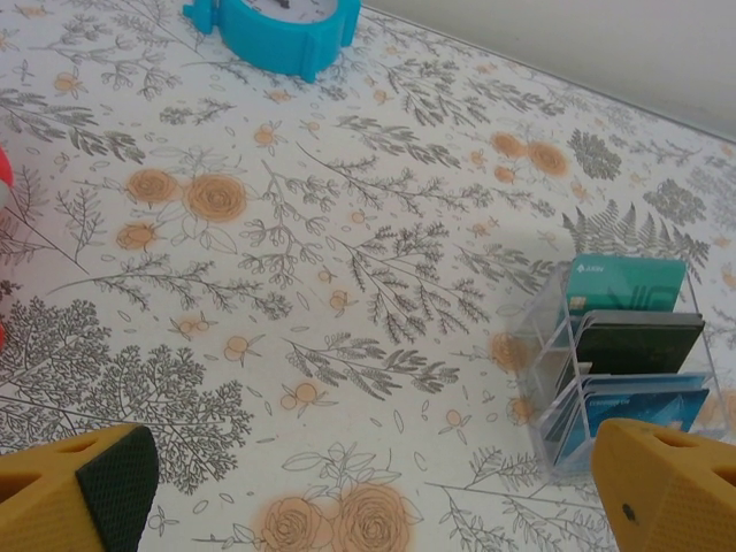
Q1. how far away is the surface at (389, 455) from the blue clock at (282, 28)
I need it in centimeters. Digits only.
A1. 31.3

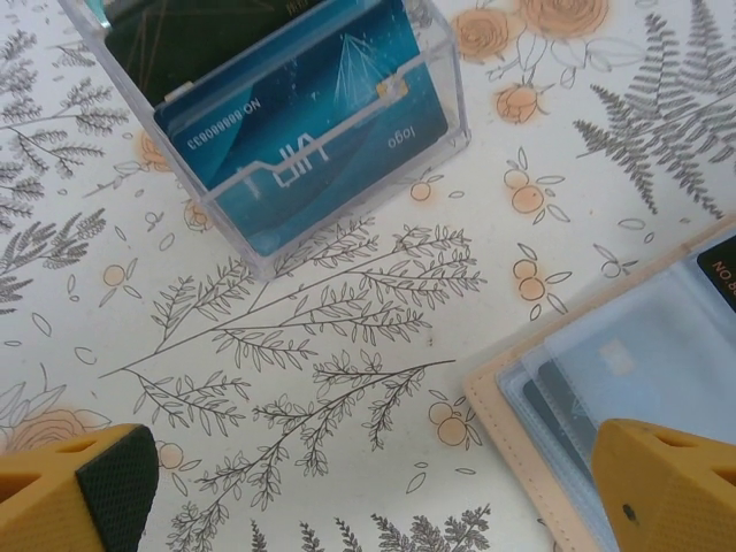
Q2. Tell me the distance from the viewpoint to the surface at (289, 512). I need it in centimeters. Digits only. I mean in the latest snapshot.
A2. 16.2

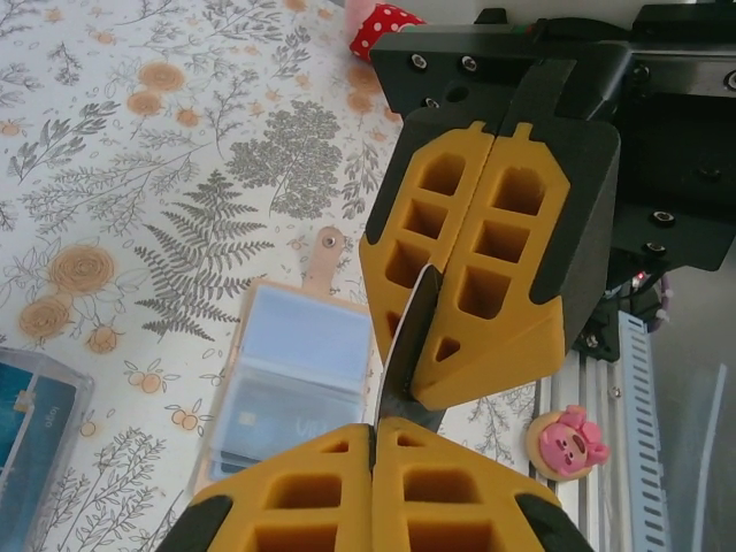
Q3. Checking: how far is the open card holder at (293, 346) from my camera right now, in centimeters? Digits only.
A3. 33.5

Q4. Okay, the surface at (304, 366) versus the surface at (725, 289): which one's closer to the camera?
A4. surface at (304, 366)

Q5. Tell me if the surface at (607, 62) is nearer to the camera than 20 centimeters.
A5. Yes

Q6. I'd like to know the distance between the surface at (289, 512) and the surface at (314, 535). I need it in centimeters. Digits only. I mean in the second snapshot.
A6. 1.2

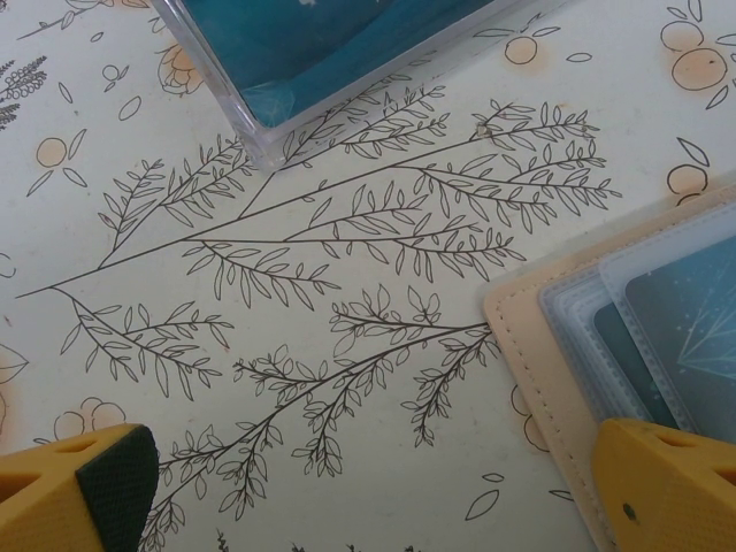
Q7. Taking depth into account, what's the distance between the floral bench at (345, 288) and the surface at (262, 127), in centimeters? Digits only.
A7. 4.4

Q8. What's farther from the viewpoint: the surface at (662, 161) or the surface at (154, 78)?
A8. surface at (154, 78)

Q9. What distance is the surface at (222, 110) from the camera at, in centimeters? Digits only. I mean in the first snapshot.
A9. 34.0

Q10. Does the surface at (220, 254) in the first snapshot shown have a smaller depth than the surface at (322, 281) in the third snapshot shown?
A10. Yes

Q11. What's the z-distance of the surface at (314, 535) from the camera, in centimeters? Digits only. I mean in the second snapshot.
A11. 15.9

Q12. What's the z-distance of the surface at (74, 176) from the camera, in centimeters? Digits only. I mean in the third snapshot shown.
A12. 35.3

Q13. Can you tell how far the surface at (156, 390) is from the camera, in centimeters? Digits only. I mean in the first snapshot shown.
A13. 23.7

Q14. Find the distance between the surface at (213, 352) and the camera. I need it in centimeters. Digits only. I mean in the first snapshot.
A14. 25.5

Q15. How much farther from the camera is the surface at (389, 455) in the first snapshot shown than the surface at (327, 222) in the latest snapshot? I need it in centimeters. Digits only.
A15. 13.8

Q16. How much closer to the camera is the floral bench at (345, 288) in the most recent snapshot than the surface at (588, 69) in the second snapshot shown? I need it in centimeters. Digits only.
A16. 8.4

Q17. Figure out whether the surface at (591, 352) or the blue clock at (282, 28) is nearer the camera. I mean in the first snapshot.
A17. surface at (591, 352)

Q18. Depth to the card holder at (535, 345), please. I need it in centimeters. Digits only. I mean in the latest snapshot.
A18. 10.4

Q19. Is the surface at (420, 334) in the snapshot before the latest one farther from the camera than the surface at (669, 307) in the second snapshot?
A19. No

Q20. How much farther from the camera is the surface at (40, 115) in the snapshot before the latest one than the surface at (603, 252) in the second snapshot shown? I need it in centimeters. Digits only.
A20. 19.3

